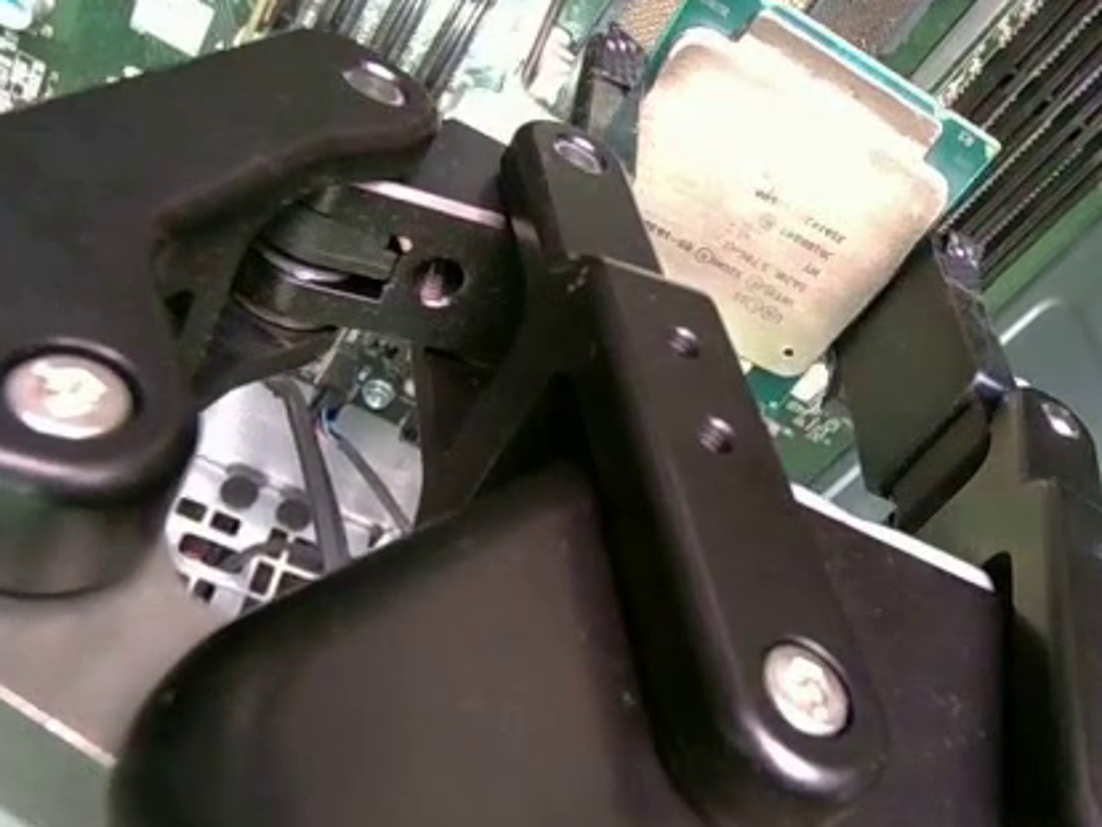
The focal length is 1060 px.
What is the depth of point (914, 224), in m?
0.148
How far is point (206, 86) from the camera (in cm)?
9.1
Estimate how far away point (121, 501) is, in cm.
6.1
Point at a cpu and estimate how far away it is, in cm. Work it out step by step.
Position in the image: (794, 171)
Opposite edges: (643, 100), (897, 267)
Apparent size = sqrt((897 - 643)^2 + (267 - 100)^2) = 304 px
Real size: about 4.3 cm
Depth = focal length * real size / apparent size = 1060 * 4.3 / 304 = 15.0 cm
